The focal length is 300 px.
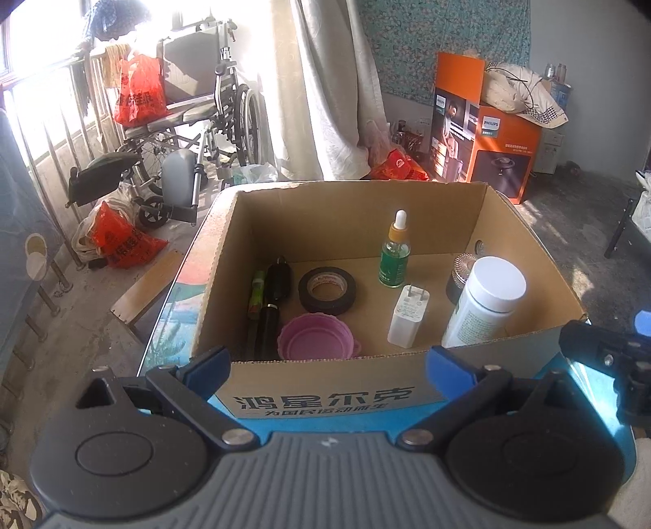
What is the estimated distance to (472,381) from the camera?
92mm

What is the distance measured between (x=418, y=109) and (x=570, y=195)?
1.258m

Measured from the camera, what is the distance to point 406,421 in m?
0.262

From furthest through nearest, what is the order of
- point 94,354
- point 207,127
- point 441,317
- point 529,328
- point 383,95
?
point 383,95 > point 207,127 > point 94,354 > point 441,317 > point 529,328

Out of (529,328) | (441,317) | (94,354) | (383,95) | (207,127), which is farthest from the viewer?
(383,95)

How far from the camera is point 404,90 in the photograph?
1661 mm

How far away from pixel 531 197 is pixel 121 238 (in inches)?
86.63

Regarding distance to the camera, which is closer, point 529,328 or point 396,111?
point 529,328

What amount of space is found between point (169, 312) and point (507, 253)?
436mm

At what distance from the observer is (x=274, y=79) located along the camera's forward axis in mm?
1050

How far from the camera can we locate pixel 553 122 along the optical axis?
1.025m

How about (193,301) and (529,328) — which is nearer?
(529,328)

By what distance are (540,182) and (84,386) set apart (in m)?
2.409

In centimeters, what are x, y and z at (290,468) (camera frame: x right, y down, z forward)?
(-0.7, 3.7, 5.1)

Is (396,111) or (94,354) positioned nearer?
(94,354)

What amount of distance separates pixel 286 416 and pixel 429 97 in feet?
6.800

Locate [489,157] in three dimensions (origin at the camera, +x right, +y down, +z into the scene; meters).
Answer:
(0.784, -0.582, 1.249)

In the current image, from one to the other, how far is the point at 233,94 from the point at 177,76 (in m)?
0.393

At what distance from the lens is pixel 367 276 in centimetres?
39.7

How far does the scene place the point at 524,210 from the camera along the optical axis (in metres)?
1.430

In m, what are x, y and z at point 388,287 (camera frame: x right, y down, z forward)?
(0.077, 0.013, 0.383)

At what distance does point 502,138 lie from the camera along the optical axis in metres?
1.175

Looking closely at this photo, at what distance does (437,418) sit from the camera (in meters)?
0.067
